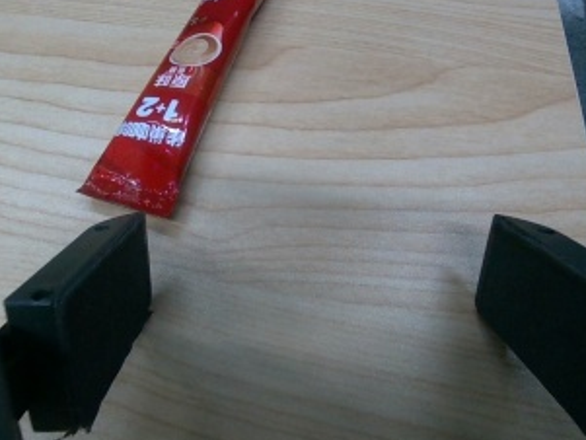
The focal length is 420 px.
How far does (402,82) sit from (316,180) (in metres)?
0.047

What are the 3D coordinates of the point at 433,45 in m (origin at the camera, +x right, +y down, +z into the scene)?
(0.047, -0.059, 0.145)

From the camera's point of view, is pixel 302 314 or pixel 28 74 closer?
pixel 302 314

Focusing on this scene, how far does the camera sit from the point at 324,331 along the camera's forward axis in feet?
0.325

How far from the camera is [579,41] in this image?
108.7 centimetres

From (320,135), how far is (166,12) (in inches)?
3.03

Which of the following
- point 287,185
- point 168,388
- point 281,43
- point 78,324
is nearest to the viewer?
point 78,324

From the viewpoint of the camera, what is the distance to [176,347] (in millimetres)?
96

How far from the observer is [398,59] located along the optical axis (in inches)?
5.58

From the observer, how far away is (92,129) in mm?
124

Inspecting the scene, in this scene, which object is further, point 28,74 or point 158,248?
point 28,74

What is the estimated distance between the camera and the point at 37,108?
12.7 centimetres

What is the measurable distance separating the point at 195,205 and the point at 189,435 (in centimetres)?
5.6

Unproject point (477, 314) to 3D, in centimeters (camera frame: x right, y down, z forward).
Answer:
(4.4, 2.3, 10.3)

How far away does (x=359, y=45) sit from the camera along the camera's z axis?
0.473 ft

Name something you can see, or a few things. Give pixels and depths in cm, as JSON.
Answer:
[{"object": "red sachet stick", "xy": [174, 108], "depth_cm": 11.5}]

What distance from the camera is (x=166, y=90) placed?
0.118 meters

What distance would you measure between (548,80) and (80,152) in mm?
147
